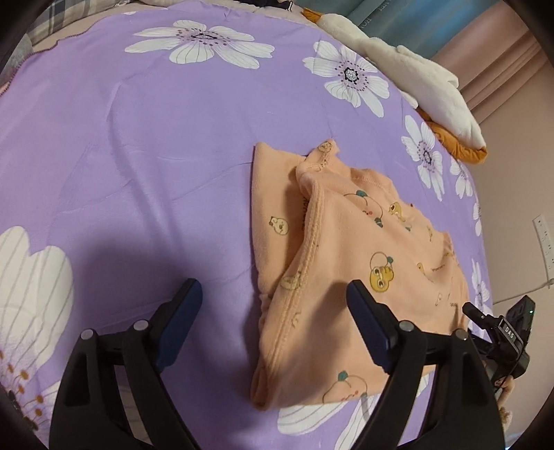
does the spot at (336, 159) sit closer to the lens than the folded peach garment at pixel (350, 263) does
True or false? False.
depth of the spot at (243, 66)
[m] 0.233 meters.
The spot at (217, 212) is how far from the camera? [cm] 12.9 centimeters.
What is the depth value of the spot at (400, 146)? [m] 0.388 meters.
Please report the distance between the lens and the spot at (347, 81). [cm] 37.4 centimeters.
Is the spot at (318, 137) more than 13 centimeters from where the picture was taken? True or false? True.
